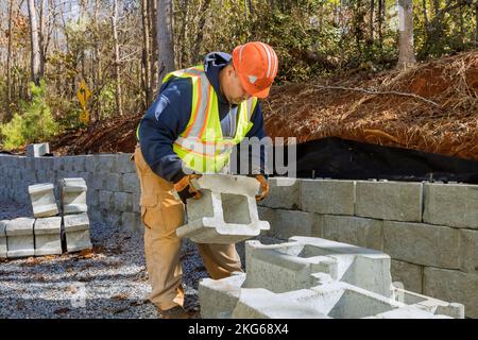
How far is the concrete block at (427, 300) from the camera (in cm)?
225.7
